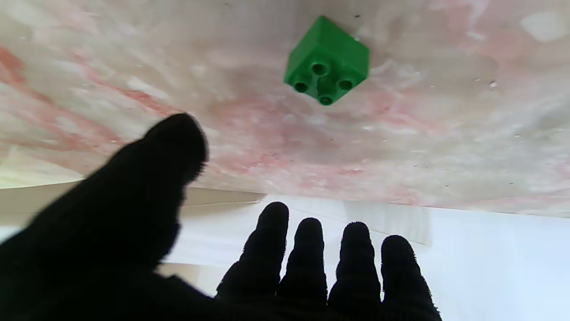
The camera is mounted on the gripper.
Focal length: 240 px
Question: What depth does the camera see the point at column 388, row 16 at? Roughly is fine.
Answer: 0.11 meters.

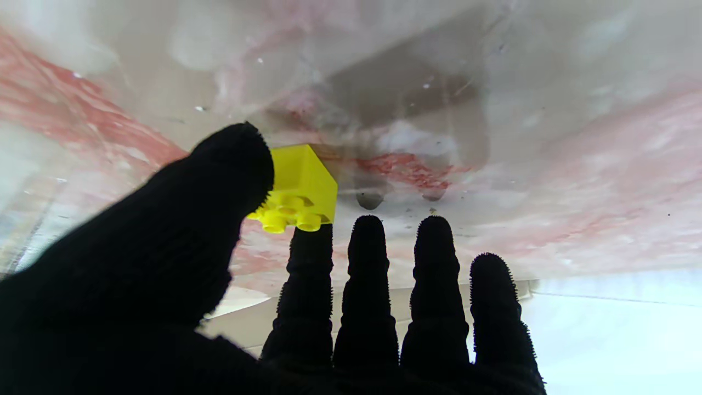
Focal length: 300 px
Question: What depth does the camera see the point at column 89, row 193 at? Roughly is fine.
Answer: 0.17 meters.

